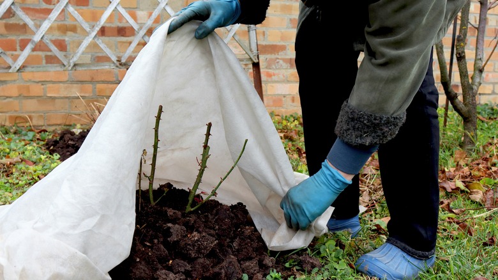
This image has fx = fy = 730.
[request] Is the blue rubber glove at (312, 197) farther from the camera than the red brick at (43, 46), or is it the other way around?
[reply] I'd go with the red brick.
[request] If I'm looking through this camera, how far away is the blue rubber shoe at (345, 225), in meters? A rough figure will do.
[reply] It's about 2.5 meters away.
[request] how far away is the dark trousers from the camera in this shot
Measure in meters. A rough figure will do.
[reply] Maybe 2.2 meters.
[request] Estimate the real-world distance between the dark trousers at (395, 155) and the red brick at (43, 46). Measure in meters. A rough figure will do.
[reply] Somewhere around 2.4 meters.
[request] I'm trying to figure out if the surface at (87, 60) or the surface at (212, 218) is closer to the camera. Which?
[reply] Should be the surface at (212, 218).
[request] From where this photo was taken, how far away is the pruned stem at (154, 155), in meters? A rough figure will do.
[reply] Maybe 2.2 meters.
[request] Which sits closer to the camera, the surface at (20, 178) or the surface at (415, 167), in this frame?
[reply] The surface at (415, 167) is closest.
